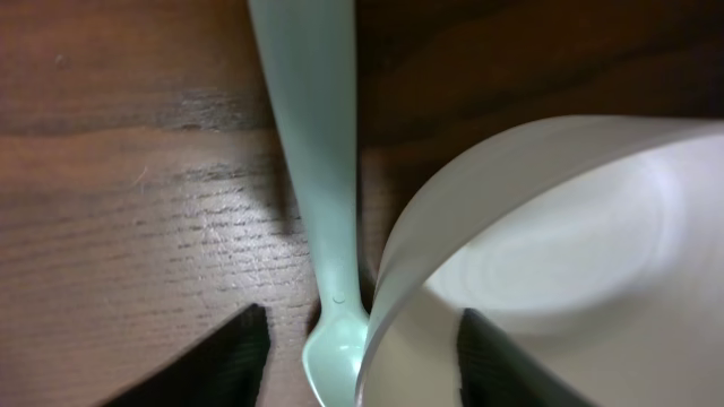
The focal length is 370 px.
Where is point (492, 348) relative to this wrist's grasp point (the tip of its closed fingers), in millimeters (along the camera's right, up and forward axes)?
(26, 6, -24)

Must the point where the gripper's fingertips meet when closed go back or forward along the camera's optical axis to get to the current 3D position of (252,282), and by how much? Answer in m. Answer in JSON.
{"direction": "forward", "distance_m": 0.025}

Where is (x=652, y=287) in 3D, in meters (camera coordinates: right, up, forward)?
(0.104, -0.030, 0.129)

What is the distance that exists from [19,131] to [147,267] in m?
0.048

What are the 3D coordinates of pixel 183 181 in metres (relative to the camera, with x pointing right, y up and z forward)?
(-0.048, 0.006, 0.101)

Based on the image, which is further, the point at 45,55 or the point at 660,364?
the point at 660,364

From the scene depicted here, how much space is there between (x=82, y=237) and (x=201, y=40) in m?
0.070

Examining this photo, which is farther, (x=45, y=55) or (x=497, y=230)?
(x=497, y=230)

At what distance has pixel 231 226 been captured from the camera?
10.9 centimetres

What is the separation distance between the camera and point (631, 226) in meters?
0.116

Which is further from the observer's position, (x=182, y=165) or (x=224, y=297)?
(x=224, y=297)

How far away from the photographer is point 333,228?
0.103 m

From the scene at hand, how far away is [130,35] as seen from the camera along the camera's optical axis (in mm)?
84

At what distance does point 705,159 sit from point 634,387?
83 mm

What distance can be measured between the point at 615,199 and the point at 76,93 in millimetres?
152

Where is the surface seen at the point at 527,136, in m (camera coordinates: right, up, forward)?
(0.045, 0.018, 0.098)

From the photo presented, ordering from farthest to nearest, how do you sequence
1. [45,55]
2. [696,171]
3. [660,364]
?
[660,364] → [696,171] → [45,55]

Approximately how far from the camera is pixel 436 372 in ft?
0.424

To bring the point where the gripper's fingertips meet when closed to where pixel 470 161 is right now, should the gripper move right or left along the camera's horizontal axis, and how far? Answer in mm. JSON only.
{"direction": "right", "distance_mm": 31}

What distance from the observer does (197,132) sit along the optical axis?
0.095 meters

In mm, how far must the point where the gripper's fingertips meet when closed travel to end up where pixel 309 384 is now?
66

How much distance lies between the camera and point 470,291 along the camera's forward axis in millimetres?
125

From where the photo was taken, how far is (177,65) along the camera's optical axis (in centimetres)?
8.7

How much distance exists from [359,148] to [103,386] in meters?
0.133

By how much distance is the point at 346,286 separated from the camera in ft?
0.361

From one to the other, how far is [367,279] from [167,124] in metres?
0.074

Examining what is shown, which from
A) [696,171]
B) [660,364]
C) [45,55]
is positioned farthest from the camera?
[660,364]
